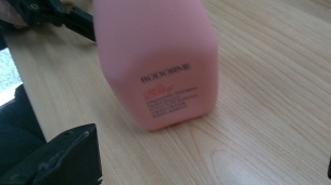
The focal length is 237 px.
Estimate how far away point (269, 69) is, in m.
0.208
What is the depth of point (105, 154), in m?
0.181
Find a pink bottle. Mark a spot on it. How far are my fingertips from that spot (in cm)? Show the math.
Where the fingertips would meet: pixel (211, 131), depth ≈ 11.2 cm
Pink bottle: pixel (156, 58), depth ≈ 12.8 cm
Ahead = object depth - fingertip depth = 12.8 - 11.2 = 1.6 cm
Right of the fingertips ≈ -2.8 cm
Down from the fingertips ≈ -3.8 cm
Total distance = √(ahead² + right² + down²) = √(1.6² + (-2.8)² + (-3.8)²) = 5.0 cm
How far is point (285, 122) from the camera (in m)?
0.177
